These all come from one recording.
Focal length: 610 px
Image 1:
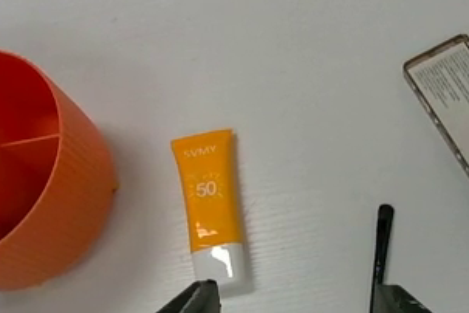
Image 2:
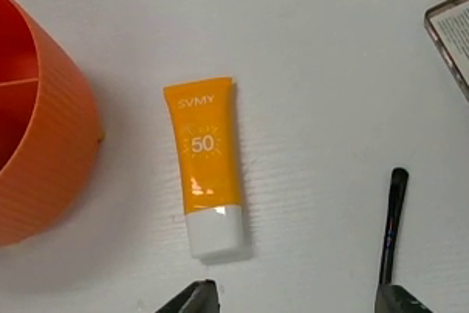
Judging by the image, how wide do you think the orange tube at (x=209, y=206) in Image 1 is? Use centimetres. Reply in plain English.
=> 3.8 cm or so.
